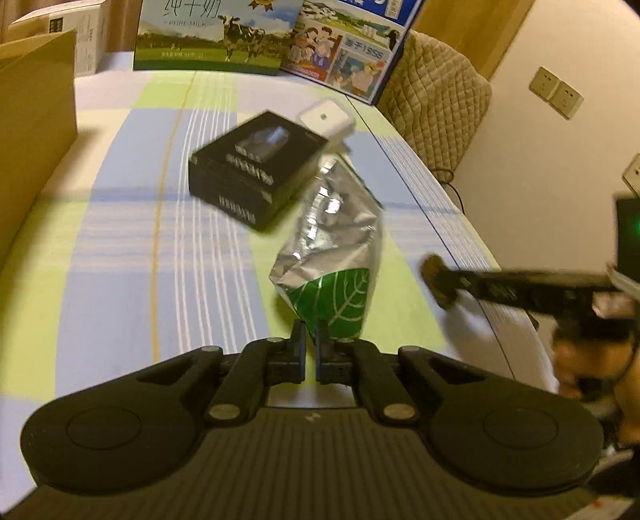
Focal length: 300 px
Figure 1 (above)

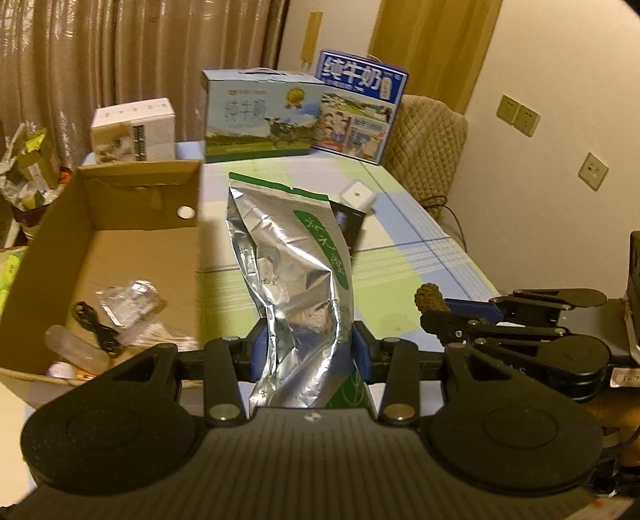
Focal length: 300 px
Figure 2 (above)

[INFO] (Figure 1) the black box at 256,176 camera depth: 221 millimetres.
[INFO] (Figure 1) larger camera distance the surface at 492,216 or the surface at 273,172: The surface at 492,216.
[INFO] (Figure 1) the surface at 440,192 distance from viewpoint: 412 millimetres.
